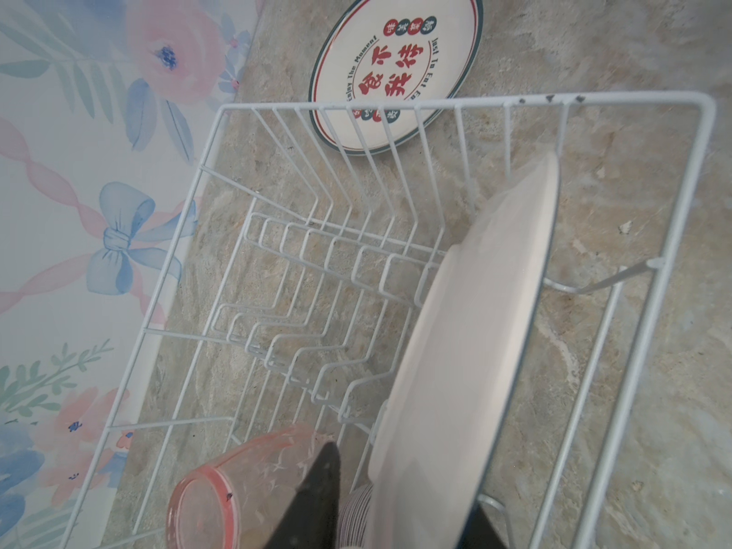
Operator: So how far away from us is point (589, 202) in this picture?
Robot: Looks like 21.7 cm.
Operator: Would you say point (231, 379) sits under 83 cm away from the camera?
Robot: yes
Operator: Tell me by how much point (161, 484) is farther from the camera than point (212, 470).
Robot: Looks like 20.1 cm.
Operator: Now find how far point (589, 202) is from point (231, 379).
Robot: Just about 39.7 cm.
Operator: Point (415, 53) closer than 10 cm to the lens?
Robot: no
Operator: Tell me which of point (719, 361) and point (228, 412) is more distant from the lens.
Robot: Point (228, 412) is the more distant one.
